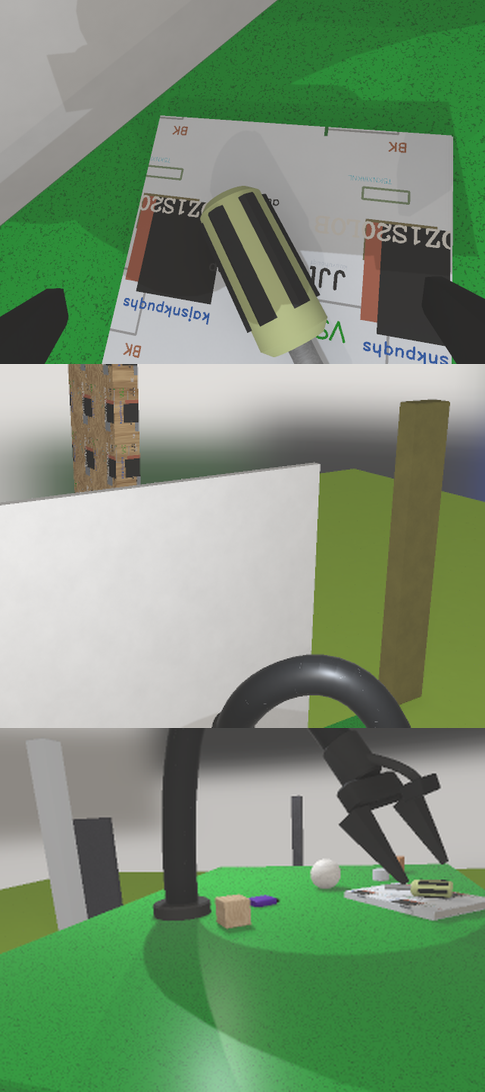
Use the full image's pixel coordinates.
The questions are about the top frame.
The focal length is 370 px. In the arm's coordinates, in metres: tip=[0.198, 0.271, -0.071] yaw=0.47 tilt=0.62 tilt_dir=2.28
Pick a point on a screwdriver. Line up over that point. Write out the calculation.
Screwdriver: pixel (264, 274)
Where the gripper would land if lowered straight down: (250, 297)
Offset right in the image ≈ 0.005 m
Offset up in the image ≈ 0.007 m
Image right, in the arm's axes = (cos(yaw), sin(yaw)) = (cos(0.47), sin(0.47)) = (0.892, 0.453)
Image up, in the arm's axes = (-sin(yaw), cos(yaw)) = (-0.453, 0.892)
Move = offset right × image right + offset up × image up = 0.005 × (0.892, 0.453) + 0.007 × (-0.453, 0.892) = (0.001, 0.009) m
Goal = tip + move = (0.198, 0.271) + (0.001, 0.009) = (0.199, 0.280) m
Length of the move = √(0.001² + 0.009²) = 0.009 m
Lined up before moving (within 0.02 m)? 0.009 < 0.02, so yes
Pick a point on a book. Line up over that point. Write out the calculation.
Book: pixel (334, 218)
Where the gripper would land if lowered straight down: (250, 297)
Offset right in the image ≈ 0.030 m
Offset up in the image ≈ 0.028 m
Image right, in the arm's axes = (cos(yaw), sin(yaw)) = (cos(0.47), sin(0.47)) = (0.892, 0.453)
Image up, in the arm's axes = (-sin(yaw), cos(yaw)) = (-0.453, 0.892)
Move = offset right × image right + offset up × image up = 0.030 × (0.892, 0.453) + 0.028 × (-0.453, 0.892) = (0.014, 0.039) m
Goal = tip + move = (0.198, 0.271) + (0.014, 0.039) = (0.212, 0.310) m
Length of the move = √(0.014² + 0.039²) = 0.041 m
Lined up before moving (within 0.02 m)? 0.041 ≥ 0.02, so no
